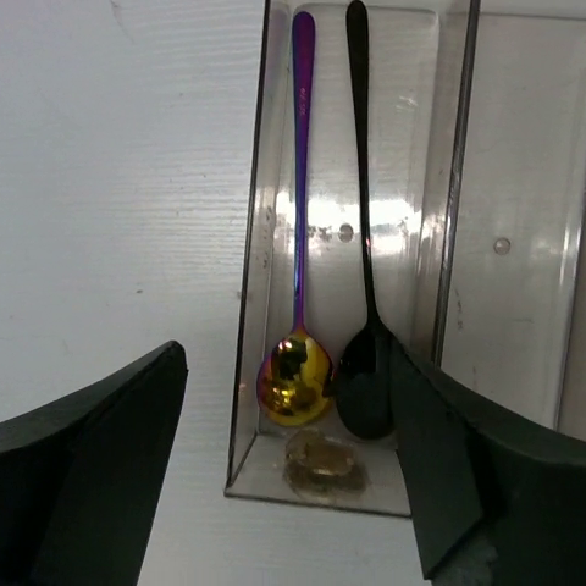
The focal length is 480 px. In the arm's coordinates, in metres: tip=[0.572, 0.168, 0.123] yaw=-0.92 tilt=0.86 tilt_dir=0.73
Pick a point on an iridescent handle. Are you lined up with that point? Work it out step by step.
Iridescent handle: at (302, 23)
Spot straight below the gripper: (312, 325)
Gap right in the image ≈ -0.005 m
Gap up in the image ≈ 0.151 m
Image right, in the arm's axes = (cos(yaw), sin(yaw)) = (cos(-0.92), sin(-0.92)) = (0.606, -0.796)
Image up, in the arm's axes = (-sin(yaw), cos(yaw)) = (0.796, 0.606)
Move = gap right * image right + gap up * image up = -0.005 * (0.606, -0.796) + 0.151 * (0.796, 0.606) = (0.117, 0.095) m
Target = tip + move = (0.572, 0.168) + (0.117, 0.095) = (0.689, 0.263) m
Distance to move = sqrt(0.117^2 + 0.095^2) = 0.151 m
Lined up (within 0.02 m)? 0.151 >= 0.02, so no
